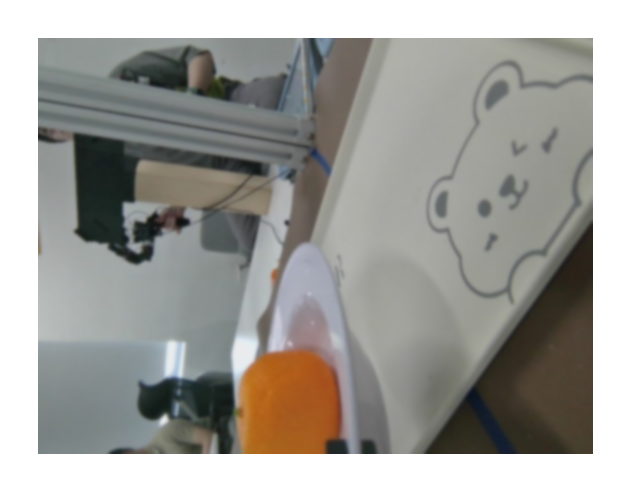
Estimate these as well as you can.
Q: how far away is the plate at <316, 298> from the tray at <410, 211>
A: 4.2 in.
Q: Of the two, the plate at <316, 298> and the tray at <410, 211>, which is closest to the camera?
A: The plate.
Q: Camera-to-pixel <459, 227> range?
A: 9.5 in.
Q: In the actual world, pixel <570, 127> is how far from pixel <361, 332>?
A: 8.9 in.
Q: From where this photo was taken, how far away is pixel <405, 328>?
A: 11.2 in.
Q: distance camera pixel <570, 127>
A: 6.9 in.
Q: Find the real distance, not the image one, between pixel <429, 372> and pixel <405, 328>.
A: 1.5 in.
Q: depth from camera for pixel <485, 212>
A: 8.7 in.
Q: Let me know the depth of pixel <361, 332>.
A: 13.7 in.
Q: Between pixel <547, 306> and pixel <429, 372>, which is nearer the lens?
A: Pixel <547, 306>.
